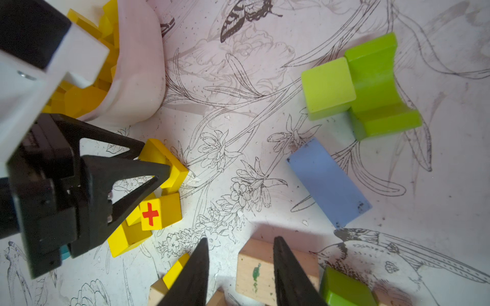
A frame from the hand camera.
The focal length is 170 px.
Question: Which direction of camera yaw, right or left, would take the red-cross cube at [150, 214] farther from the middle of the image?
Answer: Right.

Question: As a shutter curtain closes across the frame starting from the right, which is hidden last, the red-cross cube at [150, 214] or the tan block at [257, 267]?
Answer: The red-cross cube.

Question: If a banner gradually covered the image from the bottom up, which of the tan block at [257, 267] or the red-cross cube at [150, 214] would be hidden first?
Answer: The tan block.

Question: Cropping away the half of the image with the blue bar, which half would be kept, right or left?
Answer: Left.

